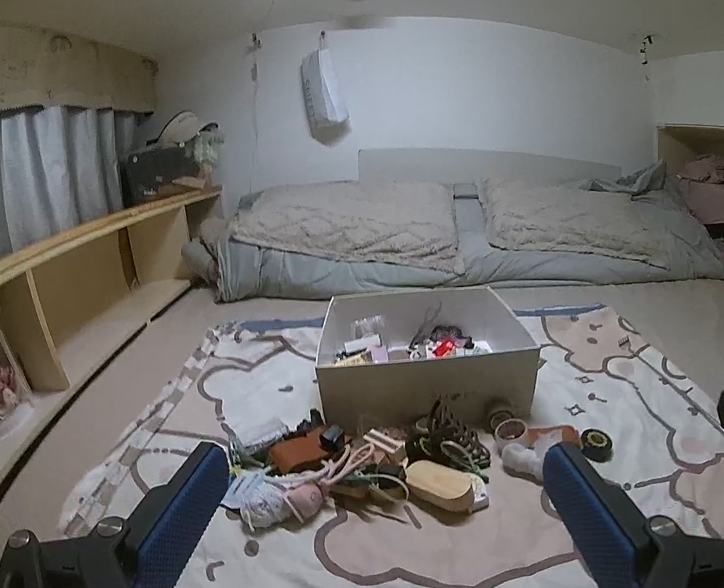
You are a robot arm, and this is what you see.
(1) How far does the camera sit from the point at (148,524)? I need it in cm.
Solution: 6.4
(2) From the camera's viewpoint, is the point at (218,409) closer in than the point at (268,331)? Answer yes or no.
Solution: yes
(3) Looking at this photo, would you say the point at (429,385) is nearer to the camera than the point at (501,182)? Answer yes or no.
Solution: yes
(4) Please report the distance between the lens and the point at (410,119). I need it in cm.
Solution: 133.8
